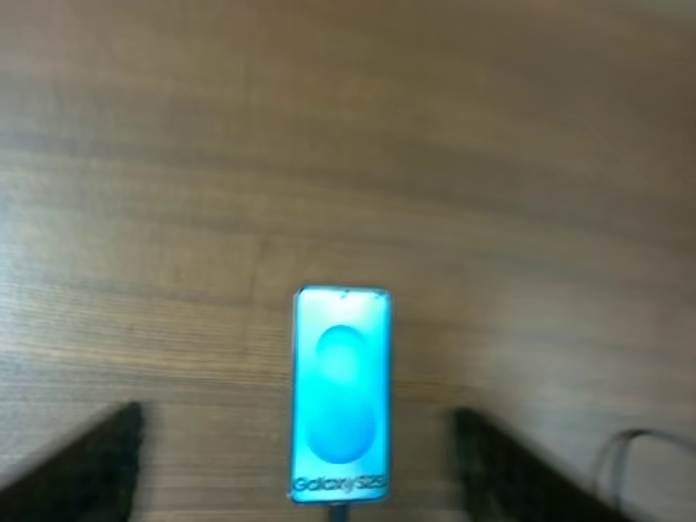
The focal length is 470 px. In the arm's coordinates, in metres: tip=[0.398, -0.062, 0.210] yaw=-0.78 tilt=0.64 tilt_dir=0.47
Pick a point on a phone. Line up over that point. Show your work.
Phone: at (341, 338)
Going straight down, the gripper lands at: (224, 361)
Error right in the picture ≈ 0.081 m
Error up in the picture ≈ 0.016 m
Picture right, in the arm's axes = (cos(yaw), sin(yaw)) = (cos(-0.78), sin(-0.78)) = (0.711, -0.703)
Picture up, in the arm's axes = (-sin(yaw), cos(yaw)) = (0.703, 0.711)
Move = error right * picture right + error up * picture up = 0.081 * (0.711, -0.703) + 0.016 * (0.703, 0.711) = (0.069, -0.046) m
Goal = tip + move = (0.398, -0.062) + (0.069, -0.046) = (0.467, -0.108) m
Length of the move = sqrt(0.069^2 + (-0.046)^2) = 0.083 m
Lined up before the move (within 0.02 m)? 0.083 >= 0.02, so no
